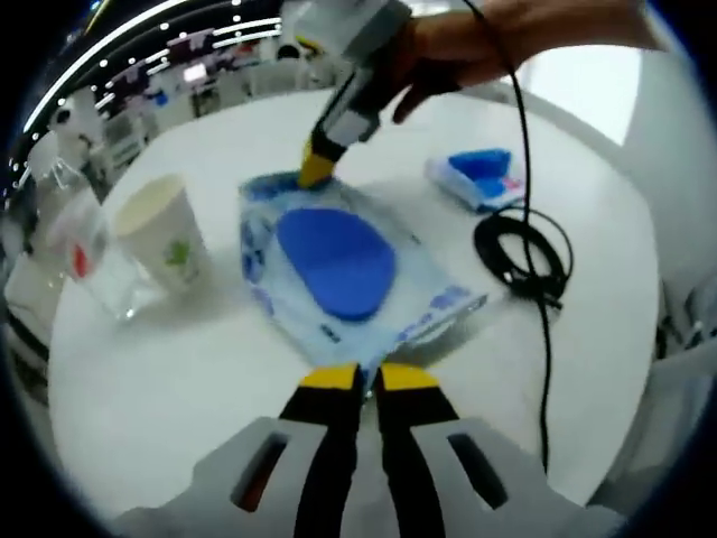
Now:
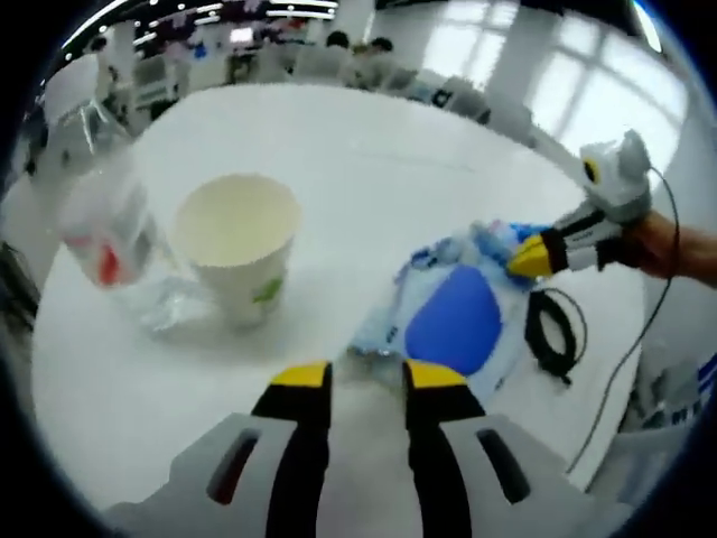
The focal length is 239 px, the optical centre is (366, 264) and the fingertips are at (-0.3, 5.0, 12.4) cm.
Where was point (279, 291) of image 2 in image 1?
[192, 257]
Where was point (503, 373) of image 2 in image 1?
[447, 312]
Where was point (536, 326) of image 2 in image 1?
[496, 253]
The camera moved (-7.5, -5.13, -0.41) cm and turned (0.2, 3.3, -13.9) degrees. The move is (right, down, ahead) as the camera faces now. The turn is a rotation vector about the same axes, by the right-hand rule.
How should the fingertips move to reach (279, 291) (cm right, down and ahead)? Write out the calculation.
Same point in image 1: (192, 257)
Lens distortion: too large to triangulate
Estimated depth ~ 13.2 cm
Right of the camera ~ -5.1 cm
Down from the camera ~ 1.6 cm
Offset = (right, down, depth) - fingertips = (-5.1, 1.6, 13.2) - (-0.3, 5.0, 12.4) = (-4.8, -3.4, 0.8) cm
Would closing now pinch that exact spot? no
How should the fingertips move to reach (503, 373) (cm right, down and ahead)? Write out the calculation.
Same point in image 1: (447, 312)
Lens distortion: too large to triangulate
Estimated depth ~ 15.9 cm
Right of the camera ~ 11.4 cm
Down from the camera ~ 9.1 cm
Offset = (right, down, depth) - fingertips = (11.4, 9.1, 15.9) - (-0.3, 5.0, 12.4) = (11.7, 4.1, 3.5) cm
Would closing now pinch that exact spot? no
